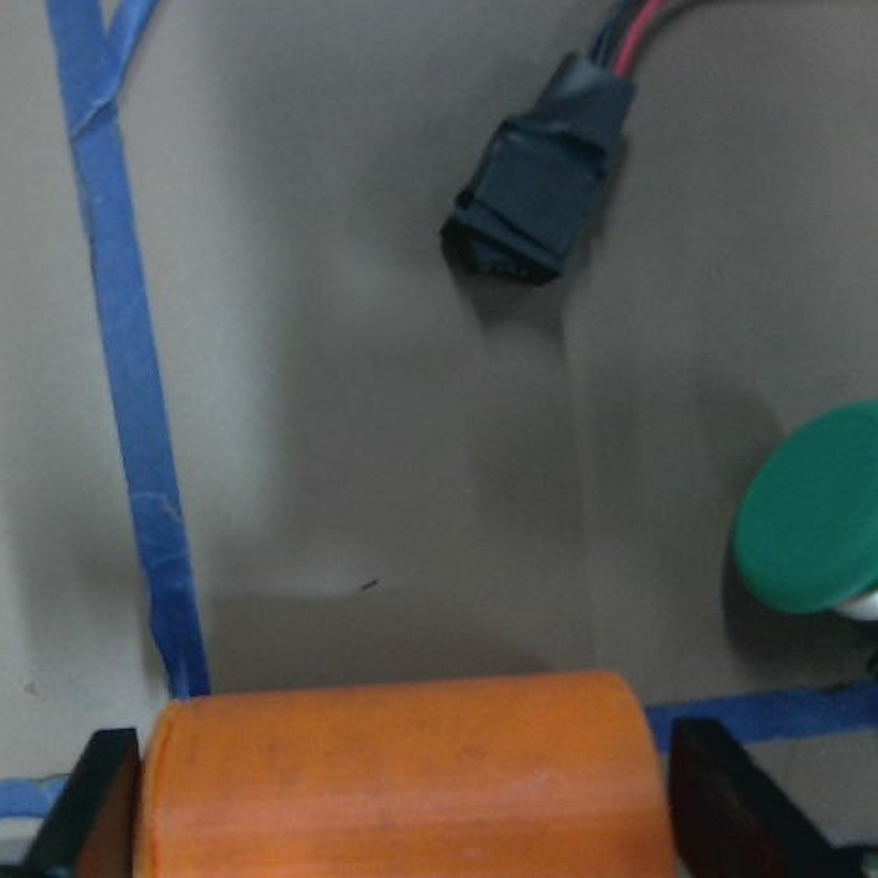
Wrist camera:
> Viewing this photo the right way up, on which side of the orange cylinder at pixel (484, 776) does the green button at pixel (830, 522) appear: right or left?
Right
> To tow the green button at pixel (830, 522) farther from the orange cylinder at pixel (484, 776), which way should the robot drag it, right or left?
Right
